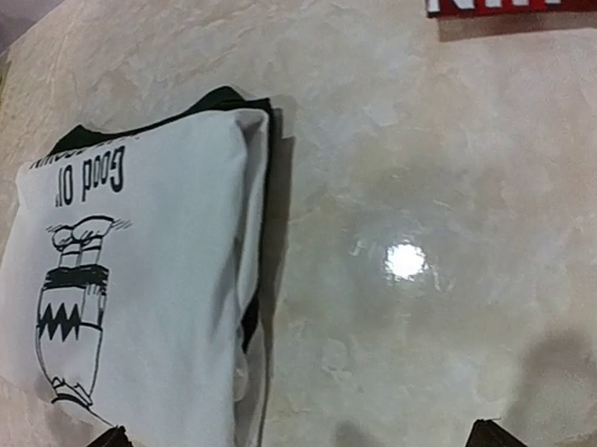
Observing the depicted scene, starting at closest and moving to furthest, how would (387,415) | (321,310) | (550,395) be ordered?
(550,395)
(387,415)
(321,310)

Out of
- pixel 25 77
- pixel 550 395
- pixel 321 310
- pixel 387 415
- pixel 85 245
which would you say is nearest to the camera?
pixel 550 395

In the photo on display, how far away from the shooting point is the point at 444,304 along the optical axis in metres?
0.182

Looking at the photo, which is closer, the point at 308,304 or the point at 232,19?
the point at 308,304

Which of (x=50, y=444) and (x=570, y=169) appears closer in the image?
(x=570, y=169)

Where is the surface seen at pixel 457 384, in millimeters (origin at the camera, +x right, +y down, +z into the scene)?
(74, 74, 170)

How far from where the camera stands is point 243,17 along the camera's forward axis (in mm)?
279

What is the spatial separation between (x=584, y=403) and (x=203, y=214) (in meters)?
0.206

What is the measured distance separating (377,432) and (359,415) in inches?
0.49

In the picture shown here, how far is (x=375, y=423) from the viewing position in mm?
181

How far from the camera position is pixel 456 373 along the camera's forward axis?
6.76 inches

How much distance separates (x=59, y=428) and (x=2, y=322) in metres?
0.102

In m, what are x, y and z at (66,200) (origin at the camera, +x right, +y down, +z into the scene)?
(-0.174, -0.019, 0.273)

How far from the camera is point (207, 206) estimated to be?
200 mm

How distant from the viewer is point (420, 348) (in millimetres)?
181

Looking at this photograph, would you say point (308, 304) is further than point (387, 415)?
Yes

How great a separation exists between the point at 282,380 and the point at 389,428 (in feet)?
0.203

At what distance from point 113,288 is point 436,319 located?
0.587 ft

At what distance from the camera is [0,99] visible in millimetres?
466

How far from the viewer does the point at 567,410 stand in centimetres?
14.5

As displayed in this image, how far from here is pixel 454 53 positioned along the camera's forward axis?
0.676ft

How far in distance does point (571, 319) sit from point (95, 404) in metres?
0.268

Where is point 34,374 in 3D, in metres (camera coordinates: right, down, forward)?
(-0.196, 0.109, 0.243)
